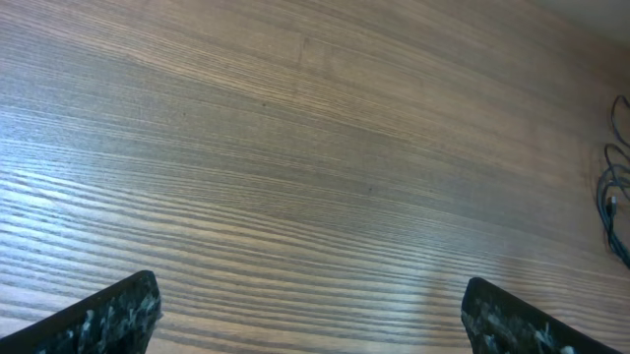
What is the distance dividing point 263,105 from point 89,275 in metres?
0.208

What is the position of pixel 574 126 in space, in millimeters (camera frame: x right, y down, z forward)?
(432, -86, 528)

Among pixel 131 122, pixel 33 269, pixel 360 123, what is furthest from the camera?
pixel 360 123

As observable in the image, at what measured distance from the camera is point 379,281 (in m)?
0.314

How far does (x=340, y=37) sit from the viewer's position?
0.397 metres

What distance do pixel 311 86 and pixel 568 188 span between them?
0.414 m

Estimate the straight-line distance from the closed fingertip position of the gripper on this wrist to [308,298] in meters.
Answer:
0.204

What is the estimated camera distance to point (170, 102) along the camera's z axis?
0.295 meters

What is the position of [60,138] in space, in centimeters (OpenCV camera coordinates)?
(-20.4, -3.2, 25.3)

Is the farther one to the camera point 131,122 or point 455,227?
point 455,227

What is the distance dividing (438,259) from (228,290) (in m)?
0.222

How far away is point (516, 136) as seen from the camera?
18.24 inches

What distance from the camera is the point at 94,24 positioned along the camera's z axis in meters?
0.291

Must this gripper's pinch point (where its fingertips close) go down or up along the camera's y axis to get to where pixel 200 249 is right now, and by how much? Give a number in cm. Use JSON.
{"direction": "down", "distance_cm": 2.6}

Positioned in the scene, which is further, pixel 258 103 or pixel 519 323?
pixel 258 103

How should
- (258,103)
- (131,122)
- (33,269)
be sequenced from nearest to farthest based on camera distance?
(33,269)
(131,122)
(258,103)

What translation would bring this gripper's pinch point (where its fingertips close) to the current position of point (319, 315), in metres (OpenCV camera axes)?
(0.004, 0.089, 0.189)

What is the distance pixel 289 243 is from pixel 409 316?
0.464ft

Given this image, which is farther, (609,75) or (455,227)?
(609,75)

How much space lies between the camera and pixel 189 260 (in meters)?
0.260

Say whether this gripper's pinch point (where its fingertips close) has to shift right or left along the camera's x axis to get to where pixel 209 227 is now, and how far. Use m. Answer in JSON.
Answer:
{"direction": "left", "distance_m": 0.090}

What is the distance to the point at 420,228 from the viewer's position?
0.352m

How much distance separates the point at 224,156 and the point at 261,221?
6.9cm

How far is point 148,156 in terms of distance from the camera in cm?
27.3

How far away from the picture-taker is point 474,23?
51.6 centimetres

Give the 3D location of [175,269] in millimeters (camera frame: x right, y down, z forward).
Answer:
(-112, 74, 254)

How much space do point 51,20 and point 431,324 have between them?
0.455 m
